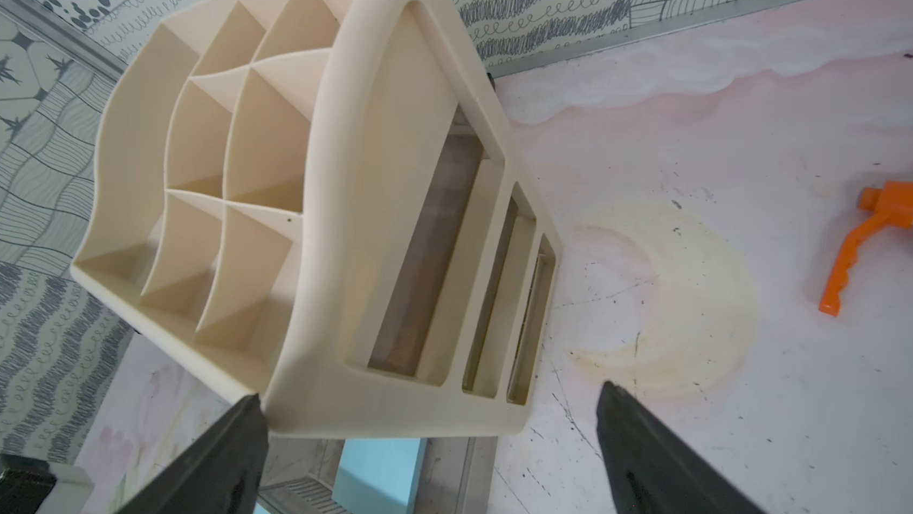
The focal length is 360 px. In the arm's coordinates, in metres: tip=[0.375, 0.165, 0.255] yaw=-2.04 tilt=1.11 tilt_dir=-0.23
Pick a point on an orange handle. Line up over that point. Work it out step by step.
Orange handle: pixel (849, 249)
Going straight down, the gripper lands at: (569, 449)
Error right in the image ≈ 0.199 m
Error up in the image ≈ 0.100 m
Image right, in the arm's axes = (cos(yaw), sin(yaw)) = (cos(-2.04), sin(-2.04)) = (-0.452, -0.892)
Image up, in the arm's axes = (-sin(yaw), cos(yaw)) = (0.892, -0.452)
Move = error right · image right + error up · image up = 0.199 · (-0.452, -0.892) + 0.100 · (0.892, -0.452) = (-0.001, -0.223) m
Target = tip + move = (0.375, 0.165) + (-0.001, -0.223) = (0.374, -0.058) m
Length of the move = √((-0.001)² + (-0.223)²) = 0.223 m
Already lined up (within 0.02 m)? 0.223 ≥ 0.02, so no
